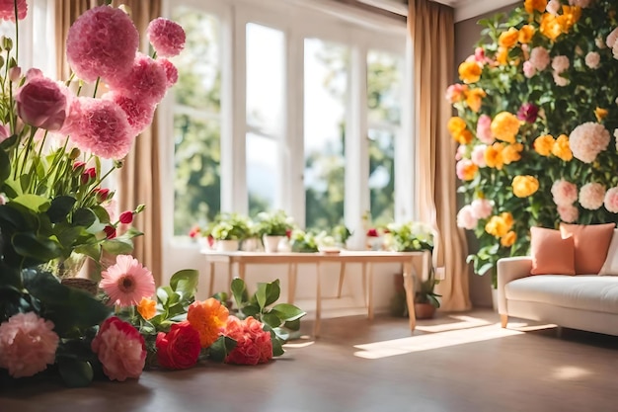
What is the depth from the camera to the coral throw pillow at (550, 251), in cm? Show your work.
Opposite edges: (552, 229), (552, 274)
Real size parallel to the image plane ≈ 31.8 cm
Apparent size = 274 − 229 = 45 px
Focal length ≈ 680 px
Distance from the camera = focal length × real size ÷ apparent size = 680 × 31.8 ÷ 45 = 480.5 cm
